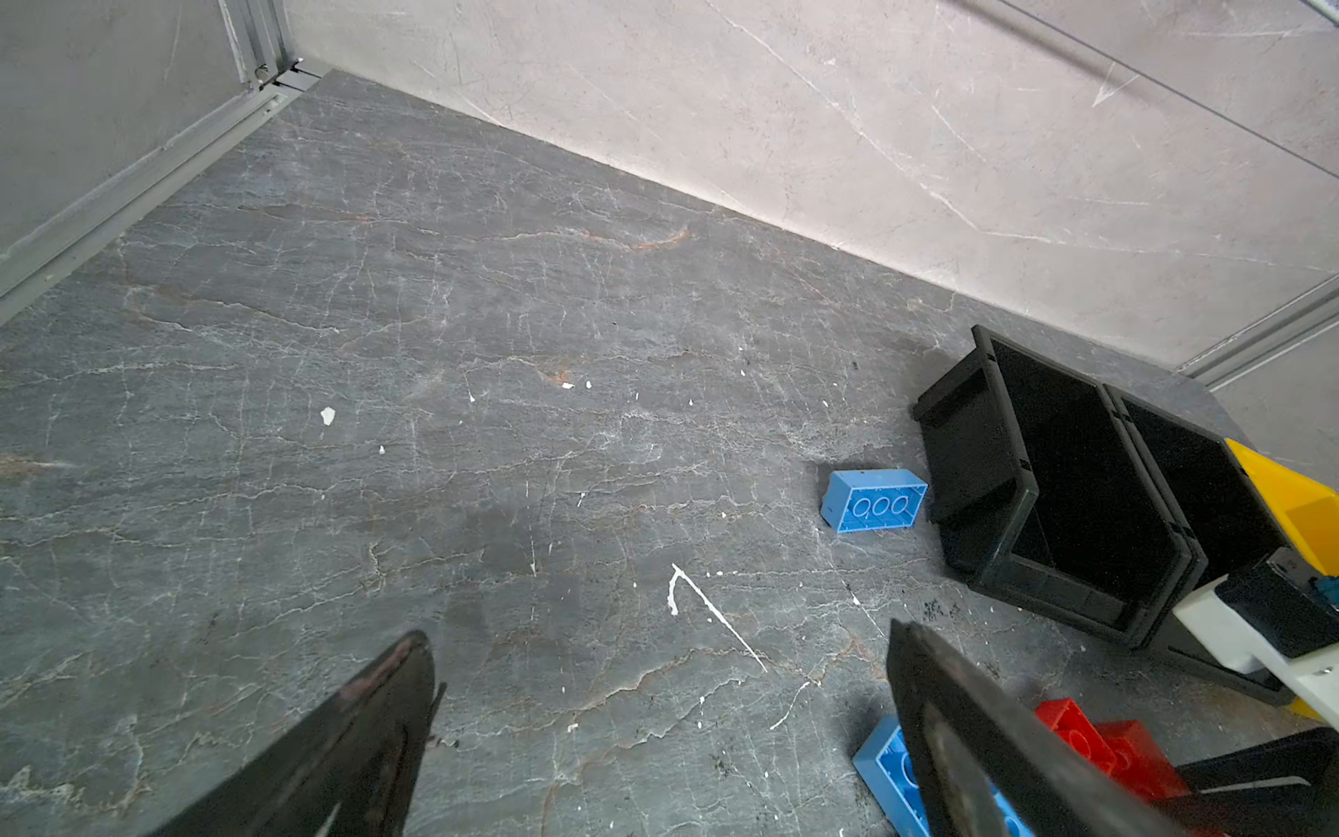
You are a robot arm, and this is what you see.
Suppose the length of the blue lego @ <872, 498> minus the length of the outer black bin @ <1053, 515> came out above zero. Must something have gone wrong?

Yes.

Should the robot plan a narrower path for the outer black bin @ <1053, 515> than for the blue lego @ <872, 498>?

No.

Which vertical edge of the frame is the closest one to the outer black bin @ <1053, 515>, left or right?

Right.

